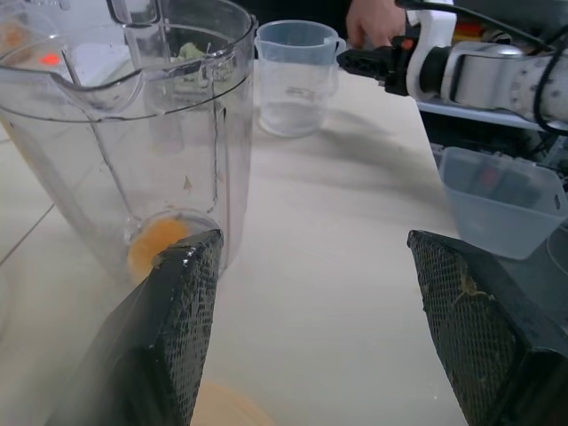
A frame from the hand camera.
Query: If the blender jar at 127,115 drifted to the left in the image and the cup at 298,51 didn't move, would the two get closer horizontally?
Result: No
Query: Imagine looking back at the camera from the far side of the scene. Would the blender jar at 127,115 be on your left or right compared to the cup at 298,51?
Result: Right
